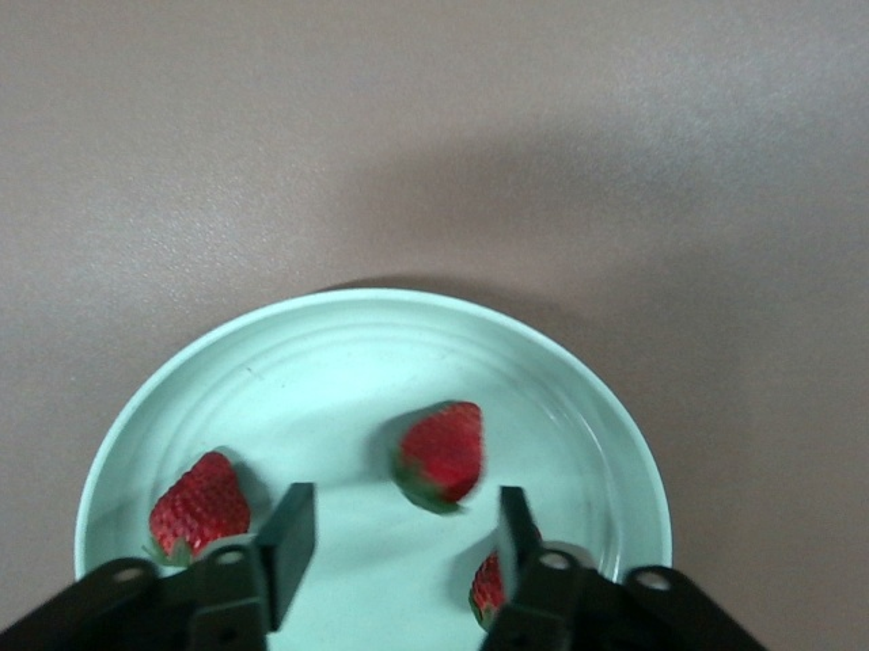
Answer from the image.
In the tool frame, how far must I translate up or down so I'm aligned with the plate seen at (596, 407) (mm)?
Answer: It's 36 mm up in the gripper's frame.
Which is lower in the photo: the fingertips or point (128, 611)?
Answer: Point (128, 611) is lower in the photo.
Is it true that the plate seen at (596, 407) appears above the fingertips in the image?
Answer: Yes.
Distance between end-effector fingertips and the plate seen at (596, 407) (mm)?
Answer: Distance is 74 mm.
